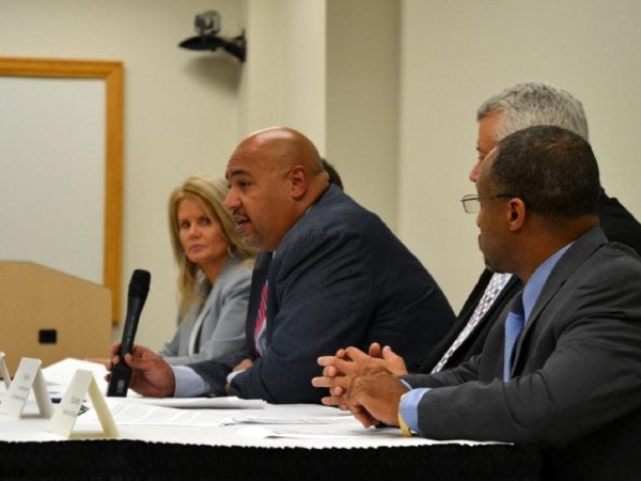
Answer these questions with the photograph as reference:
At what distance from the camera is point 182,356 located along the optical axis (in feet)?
25.0

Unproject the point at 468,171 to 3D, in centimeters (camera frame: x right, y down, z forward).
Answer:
(56, -26, 847)

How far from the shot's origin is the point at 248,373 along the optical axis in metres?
5.08

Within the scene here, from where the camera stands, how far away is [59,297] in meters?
9.93

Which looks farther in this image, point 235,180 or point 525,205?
point 235,180

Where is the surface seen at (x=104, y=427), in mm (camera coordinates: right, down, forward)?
(-319, 275, 3286)

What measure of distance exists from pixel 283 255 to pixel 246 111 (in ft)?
28.1

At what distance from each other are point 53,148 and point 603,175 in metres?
8.80

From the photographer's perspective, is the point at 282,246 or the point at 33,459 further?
the point at 282,246

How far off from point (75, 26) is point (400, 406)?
1168 cm

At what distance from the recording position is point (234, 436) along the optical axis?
3.35 meters

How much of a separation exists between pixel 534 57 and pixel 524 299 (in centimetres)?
376

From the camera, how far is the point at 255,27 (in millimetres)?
13978

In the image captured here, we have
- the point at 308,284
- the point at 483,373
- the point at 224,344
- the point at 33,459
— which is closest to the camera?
the point at 33,459

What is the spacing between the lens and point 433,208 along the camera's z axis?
9.08 meters

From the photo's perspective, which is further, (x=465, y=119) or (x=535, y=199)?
(x=465, y=119)

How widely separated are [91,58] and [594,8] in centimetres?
863

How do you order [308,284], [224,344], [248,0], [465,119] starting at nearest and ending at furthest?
[308,284]
[224,344]
[465,119]
[248,0]

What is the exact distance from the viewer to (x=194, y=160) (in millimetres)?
15057

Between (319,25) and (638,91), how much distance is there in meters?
4.08

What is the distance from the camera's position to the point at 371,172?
9632 mm

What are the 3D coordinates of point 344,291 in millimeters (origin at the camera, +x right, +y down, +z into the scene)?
(56, 119, 5203)

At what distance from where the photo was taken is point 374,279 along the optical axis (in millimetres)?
5320
